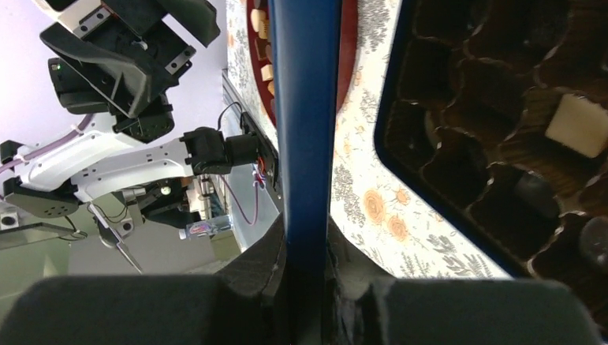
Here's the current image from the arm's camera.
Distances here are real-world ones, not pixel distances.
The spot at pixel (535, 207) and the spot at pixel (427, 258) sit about 134 mm from each other.
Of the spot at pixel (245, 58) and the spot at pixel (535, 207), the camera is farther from the spot at pixel (245, 58).
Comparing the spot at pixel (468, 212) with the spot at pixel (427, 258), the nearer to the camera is the spot at pixel (468, 212).
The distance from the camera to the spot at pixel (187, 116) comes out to 951 mm.
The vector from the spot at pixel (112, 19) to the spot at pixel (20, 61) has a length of 559 mm.
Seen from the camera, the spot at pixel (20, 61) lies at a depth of 716 mm.
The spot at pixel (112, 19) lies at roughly 338 mm from the camera.
